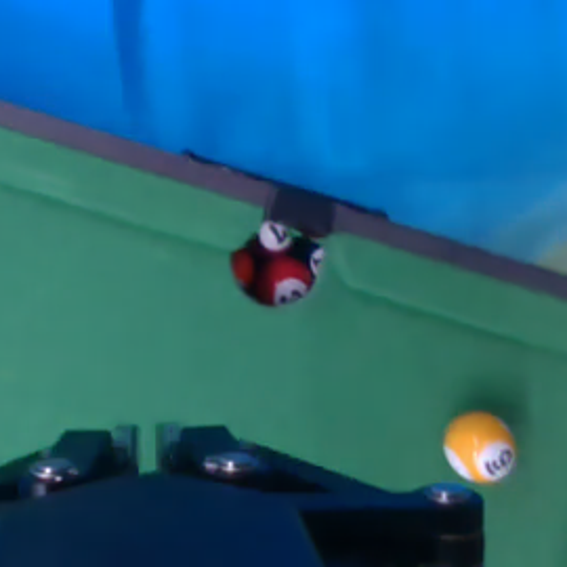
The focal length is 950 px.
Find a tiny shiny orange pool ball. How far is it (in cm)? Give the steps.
Pixel: (479, 450)
Opposite edges: (444, 447), (515, 447)
Span in the image = 515 - 444 = 71 px
Physical span ≈ 2.6 cm
Distance = focal length * physical span / span in the image = 950 * 2.6 / 71 = 34.8 cm
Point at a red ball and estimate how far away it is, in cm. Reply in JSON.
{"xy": [284, 282], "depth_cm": 39.0}
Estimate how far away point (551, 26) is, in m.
0.423
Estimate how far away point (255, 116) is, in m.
0.415
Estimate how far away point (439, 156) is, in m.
0.423
